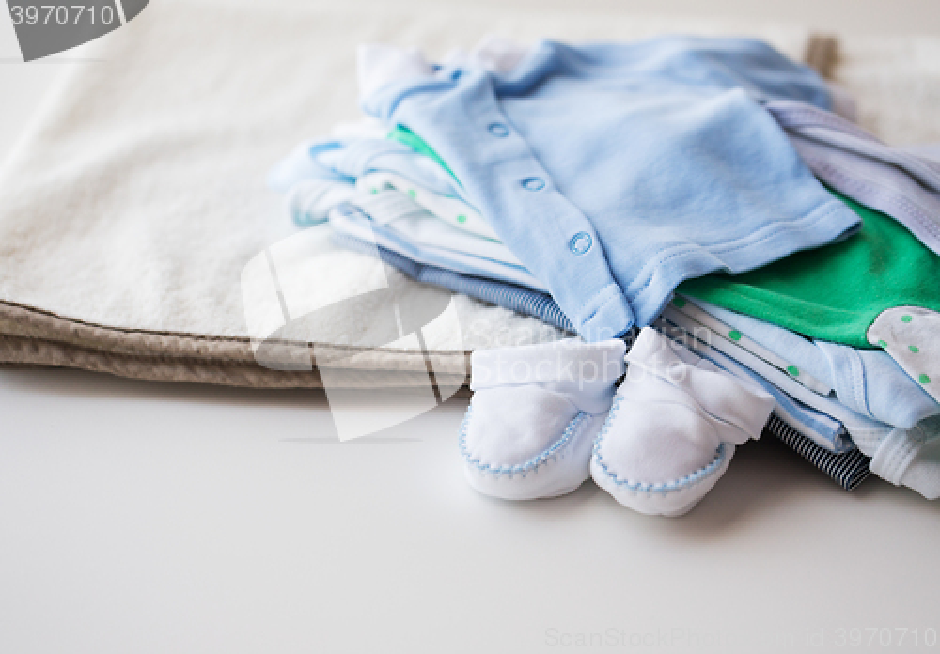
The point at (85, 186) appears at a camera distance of 26 inches.
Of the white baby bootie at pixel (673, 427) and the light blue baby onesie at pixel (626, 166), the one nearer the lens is the white baby bootie.
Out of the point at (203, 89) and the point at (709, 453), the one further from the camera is the point at (203, 89).
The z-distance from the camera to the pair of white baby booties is 20 inches.
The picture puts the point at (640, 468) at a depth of 19 inches.
